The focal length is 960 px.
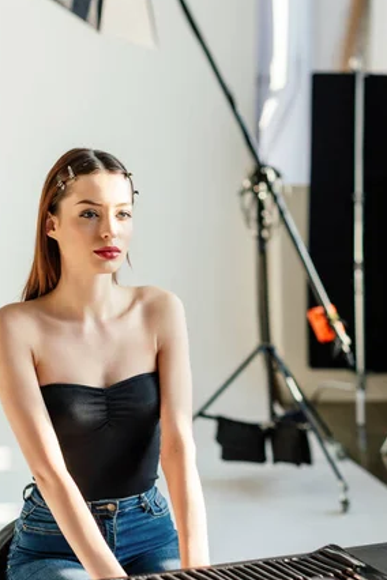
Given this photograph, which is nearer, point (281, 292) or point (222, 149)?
point (222, 149)

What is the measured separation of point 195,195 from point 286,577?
2.98ft

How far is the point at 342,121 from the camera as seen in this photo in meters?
4.42

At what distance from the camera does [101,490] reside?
1.31 meters

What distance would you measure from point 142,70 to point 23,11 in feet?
0.75

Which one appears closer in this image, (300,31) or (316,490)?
(316,490)

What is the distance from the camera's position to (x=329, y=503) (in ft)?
8.91

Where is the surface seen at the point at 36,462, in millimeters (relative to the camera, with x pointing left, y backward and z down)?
(209, -1261, 229)

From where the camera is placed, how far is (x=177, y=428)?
1.35 m

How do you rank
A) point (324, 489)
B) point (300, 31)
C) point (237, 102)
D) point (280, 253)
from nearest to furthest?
point (237, 102)
point (324, 489)
point (300, 31)
point (280, 253)

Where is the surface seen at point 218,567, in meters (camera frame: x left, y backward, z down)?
(-0.03, -1.15, 0.34)

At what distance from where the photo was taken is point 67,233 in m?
1.22

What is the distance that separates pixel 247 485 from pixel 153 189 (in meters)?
1.34

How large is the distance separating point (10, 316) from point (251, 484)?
1.44 metres

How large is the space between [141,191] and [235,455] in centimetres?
118

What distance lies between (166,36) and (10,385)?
2.35 feet

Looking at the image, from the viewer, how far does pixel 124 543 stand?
131 cm

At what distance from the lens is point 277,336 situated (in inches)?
111

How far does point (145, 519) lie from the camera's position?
1324 mm

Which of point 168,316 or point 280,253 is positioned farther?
point 280,253

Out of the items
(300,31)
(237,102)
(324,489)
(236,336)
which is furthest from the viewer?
(300,31)

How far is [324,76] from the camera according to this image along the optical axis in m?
4.20

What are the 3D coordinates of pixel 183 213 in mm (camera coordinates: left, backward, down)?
(18, -1692, -136)
